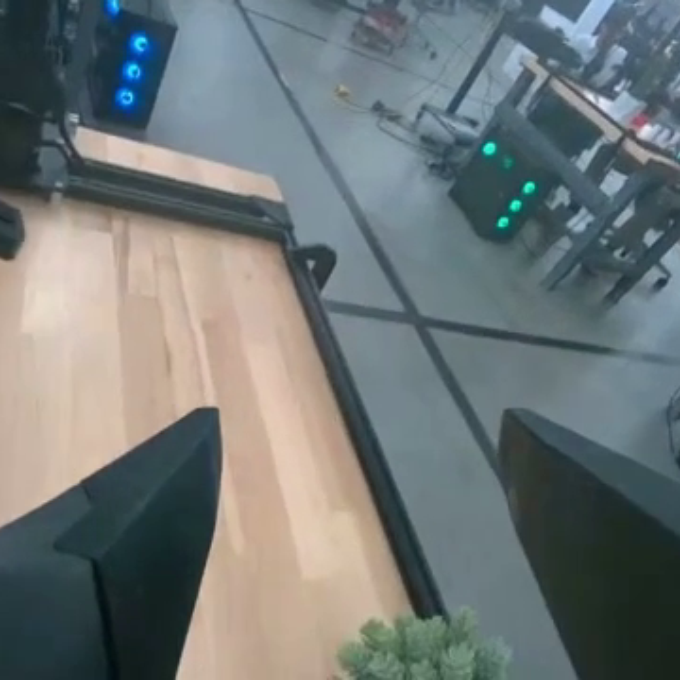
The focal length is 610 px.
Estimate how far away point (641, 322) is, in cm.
383.4
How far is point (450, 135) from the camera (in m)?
4.558
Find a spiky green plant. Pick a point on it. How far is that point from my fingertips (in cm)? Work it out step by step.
Where the fingertips would meet: pixel (353, 439), depth: about 10.9 cm
Spiky green plant: pixel (420, 648), depth: about 38.0 cm
Forward = object depth - fingertip depth = 38.0 - 10.9 = 27.1 cm
Right of the fingertips: about 6.9 cm
Down from the fingertips: about 17.8 cm
Distance = sqrt(forward^2 + right^2 + down^2) = sqrt(27.1^2 + 6.9^2 + 17.8^2) = 33.1 cm
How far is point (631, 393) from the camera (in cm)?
307.2
